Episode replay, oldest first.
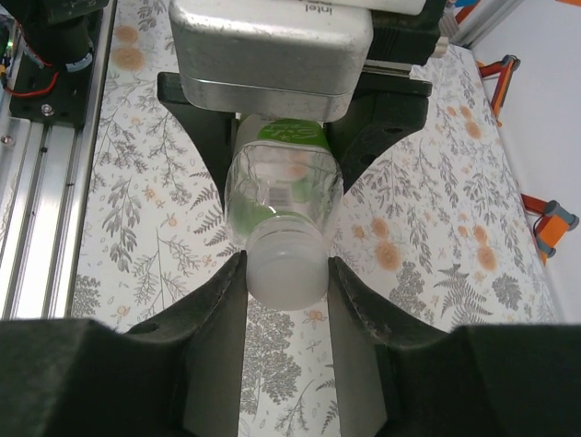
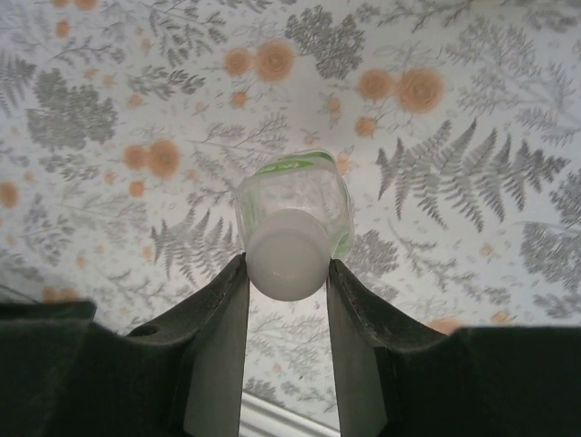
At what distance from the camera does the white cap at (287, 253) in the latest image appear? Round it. I'd say 5 inches.
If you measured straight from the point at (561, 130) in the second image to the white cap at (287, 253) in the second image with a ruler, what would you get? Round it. My estimate is 12 inches.
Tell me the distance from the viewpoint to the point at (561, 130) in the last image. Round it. Its depth is about 12 inches.
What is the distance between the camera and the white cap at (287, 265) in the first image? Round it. It's 5 inches away.
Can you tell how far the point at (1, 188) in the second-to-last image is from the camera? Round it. The point at (1, 188) in the second-to-last image sits about 14 inches away.
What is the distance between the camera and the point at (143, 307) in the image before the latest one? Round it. Around 15 inches.
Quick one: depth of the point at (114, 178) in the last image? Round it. 18 inches.
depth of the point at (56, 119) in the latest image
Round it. Looks like 19 inches.
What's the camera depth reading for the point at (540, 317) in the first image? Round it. Looks like 23 inches.
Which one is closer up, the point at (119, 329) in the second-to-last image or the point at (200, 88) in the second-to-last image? The point at (200, 88) in the second-to-last image, it seems.
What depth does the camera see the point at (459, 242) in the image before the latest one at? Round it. I'd estimate 22 inches.
